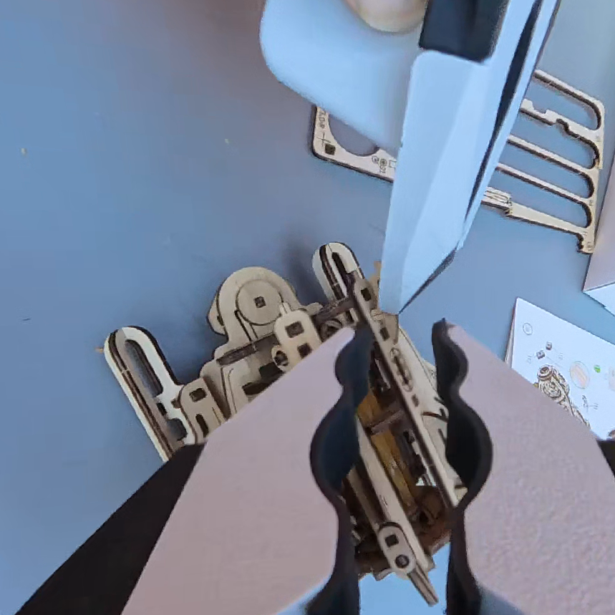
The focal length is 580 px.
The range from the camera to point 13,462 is 20 cm.
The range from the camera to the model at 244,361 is 17 cm.
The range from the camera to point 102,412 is 21 cm.
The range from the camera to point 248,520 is 8 cm.
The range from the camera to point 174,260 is 23 cm.
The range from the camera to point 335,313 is 16 cm.
